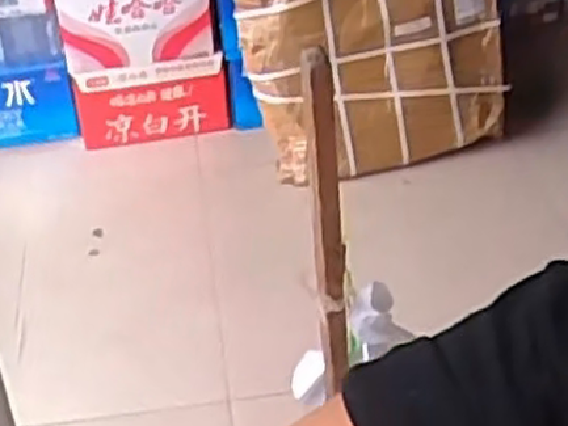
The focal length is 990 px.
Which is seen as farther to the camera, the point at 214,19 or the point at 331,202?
the point at 214,19

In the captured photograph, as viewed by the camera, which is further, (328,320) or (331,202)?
(328,320)

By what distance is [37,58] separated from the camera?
252.0cm

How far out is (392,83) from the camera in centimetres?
256.2

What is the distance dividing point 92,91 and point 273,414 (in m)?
1.069

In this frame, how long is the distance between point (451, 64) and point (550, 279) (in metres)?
2.301

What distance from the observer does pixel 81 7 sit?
2403mm

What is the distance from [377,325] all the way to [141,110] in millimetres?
1796

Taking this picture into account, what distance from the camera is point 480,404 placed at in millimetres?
387

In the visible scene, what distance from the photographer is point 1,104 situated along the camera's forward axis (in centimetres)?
257.6

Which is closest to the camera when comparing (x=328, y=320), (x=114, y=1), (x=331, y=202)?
(x=331, y=202)

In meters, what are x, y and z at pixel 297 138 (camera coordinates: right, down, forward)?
(0.033, -0.188, 2.492)

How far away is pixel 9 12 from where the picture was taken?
2377mm

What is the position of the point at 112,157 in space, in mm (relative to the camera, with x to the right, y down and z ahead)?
(-450, -144, 2574)

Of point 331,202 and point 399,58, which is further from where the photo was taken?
point 399,58

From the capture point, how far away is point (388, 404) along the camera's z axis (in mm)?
400

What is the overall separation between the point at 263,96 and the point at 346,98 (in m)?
0.210

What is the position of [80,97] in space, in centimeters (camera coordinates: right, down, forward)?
(-53.0, -30.1, 255.3)

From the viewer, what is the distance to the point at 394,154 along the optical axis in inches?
100.24

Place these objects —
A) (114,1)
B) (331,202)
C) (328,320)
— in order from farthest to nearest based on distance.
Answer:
(114,1) → (328,320) → (331,202)

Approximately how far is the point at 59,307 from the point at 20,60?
745 millimetres

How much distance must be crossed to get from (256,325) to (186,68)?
2.532ft

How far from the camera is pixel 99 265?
224.6 centimetres
